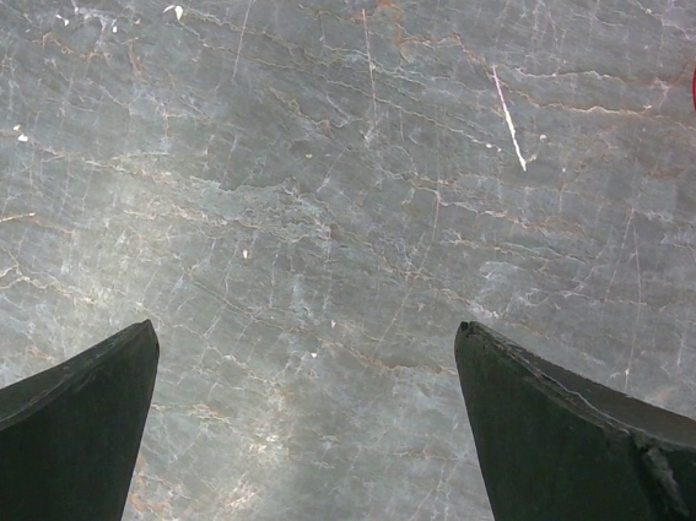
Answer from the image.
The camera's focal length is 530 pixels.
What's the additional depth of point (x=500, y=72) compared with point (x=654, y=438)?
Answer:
10.8 inches
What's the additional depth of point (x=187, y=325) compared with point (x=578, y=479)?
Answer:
10.1 inches
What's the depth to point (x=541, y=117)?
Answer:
13.7 inches
